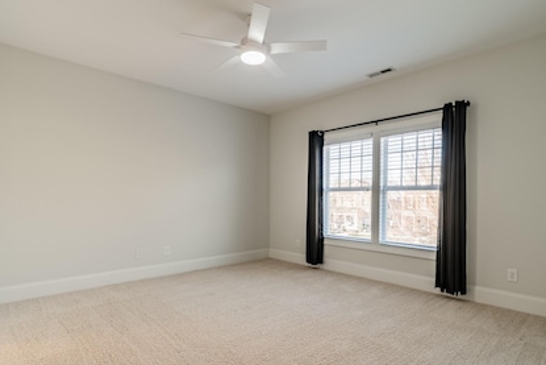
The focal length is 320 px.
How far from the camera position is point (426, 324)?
284 cm

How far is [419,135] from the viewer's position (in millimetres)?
4131

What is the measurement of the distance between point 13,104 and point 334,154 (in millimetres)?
4121

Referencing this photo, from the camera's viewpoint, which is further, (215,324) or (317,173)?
(317,173)

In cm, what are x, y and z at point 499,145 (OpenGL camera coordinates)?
(236, 37, -344)

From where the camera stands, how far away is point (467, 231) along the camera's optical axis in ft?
11.7

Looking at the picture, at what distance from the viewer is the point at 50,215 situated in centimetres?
367

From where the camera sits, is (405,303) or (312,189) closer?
(405,303)

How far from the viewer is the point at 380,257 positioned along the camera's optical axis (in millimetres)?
4368

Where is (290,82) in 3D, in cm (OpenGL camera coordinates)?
(23, 133, -451)

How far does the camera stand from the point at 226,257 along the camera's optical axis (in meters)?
5.37

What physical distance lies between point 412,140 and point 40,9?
4.12 m

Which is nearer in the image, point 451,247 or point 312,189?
point 451,247

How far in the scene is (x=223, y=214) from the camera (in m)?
5.39

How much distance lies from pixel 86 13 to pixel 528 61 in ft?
13.7

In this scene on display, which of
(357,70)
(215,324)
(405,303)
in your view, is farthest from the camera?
(357,70)

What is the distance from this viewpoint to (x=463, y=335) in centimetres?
261

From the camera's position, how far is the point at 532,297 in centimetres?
312

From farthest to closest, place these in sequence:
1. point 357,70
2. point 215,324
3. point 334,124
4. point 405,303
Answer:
point 334,124 → point 357,70 → point 405,303 → point 215,324

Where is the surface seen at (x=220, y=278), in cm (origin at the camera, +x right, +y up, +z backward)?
(-74, -136, -440)

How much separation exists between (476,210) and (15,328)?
463 centimetres

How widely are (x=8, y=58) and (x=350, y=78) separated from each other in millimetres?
3926

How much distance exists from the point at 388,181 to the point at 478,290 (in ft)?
5.43
